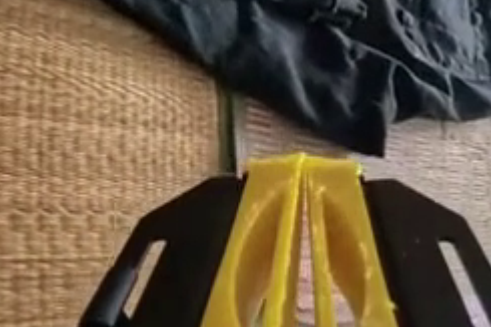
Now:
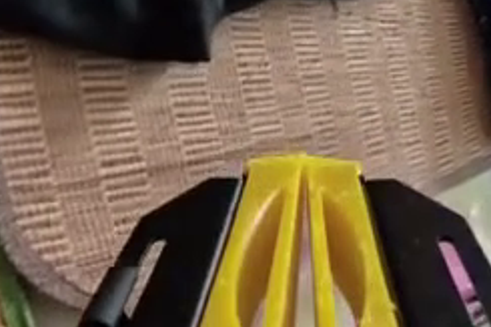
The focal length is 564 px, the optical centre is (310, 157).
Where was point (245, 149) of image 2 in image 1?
hidden
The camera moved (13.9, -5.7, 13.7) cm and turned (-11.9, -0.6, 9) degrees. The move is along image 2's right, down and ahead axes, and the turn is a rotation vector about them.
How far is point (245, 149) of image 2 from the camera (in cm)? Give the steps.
Same point in image 1: hidden, so can't triangulate
Depth by eye ≈ 45.5 cm
